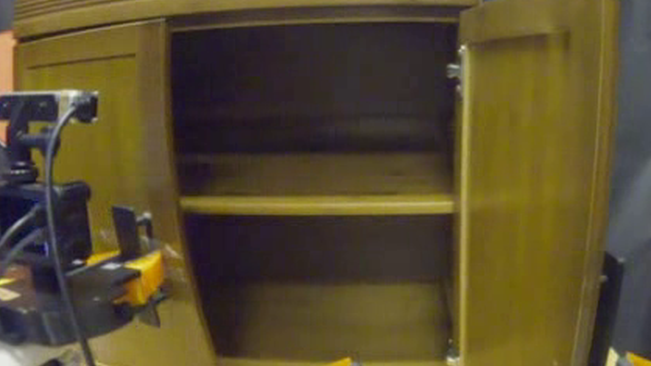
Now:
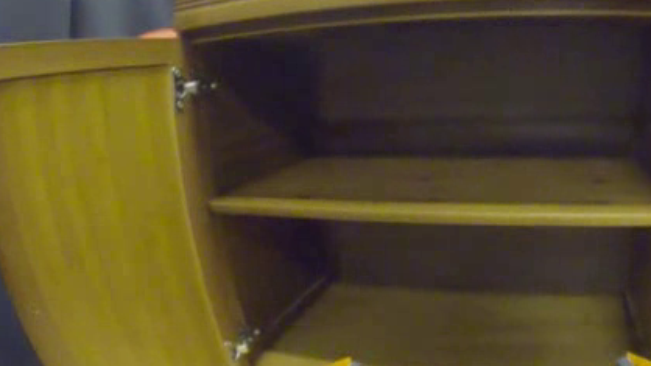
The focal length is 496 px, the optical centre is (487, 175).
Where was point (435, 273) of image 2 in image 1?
[259, 267]
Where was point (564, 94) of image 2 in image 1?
[371, 93]
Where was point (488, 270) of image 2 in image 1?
[307, 262]
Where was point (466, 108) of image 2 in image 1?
[280, 107]
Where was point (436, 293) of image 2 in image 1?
[261, 286]
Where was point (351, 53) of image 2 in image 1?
[176, 55]
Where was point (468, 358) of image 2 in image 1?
[288, 346]
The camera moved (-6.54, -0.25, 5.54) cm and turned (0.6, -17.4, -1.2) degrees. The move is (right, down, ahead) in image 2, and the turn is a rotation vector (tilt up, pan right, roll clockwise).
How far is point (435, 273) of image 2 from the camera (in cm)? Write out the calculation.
In image 1: (259, 267)
Lens distortion: too large to triangulate
Depth: about 88.8 cm
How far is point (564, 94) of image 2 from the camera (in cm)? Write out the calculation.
In image 1: (371, 93)
Lens distortion: too large to triangulate
Depth: about 79.3 cm
